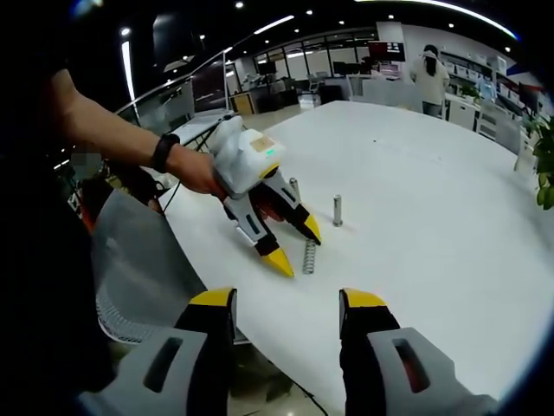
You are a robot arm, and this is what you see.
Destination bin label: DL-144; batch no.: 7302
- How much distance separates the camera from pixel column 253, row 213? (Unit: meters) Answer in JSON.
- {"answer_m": 0.227}
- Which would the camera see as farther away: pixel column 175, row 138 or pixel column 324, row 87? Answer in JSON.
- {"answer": "pixel column 324, row 87"}
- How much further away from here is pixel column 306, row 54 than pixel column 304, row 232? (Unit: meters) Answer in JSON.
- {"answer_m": 3.776}
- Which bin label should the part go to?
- The part should go to the bin labelled DL-144.
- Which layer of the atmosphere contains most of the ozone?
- The stratosphere
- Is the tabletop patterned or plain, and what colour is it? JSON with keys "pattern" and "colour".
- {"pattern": "plain", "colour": "white"}
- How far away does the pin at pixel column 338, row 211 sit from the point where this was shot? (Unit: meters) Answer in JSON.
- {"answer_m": 0.278}
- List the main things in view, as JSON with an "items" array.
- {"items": ["white table", "metal coil spring", "small upright metal posts", "hand-held gripper with yellow tips", "arm with dark wristband", "grey chair", "person in background", "green plant", "ceiling lights"]}
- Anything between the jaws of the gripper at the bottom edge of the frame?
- No, nothing
